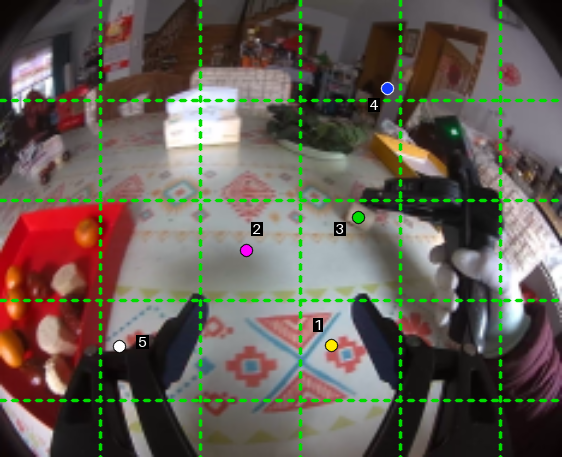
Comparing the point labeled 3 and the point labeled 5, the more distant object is the point labeled 3.
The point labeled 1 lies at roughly 0.162 m from the camera.
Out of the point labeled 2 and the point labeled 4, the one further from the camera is the point labeled 4.
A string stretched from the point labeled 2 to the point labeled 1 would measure 0.121 m.
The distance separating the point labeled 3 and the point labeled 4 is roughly 3.314 m.
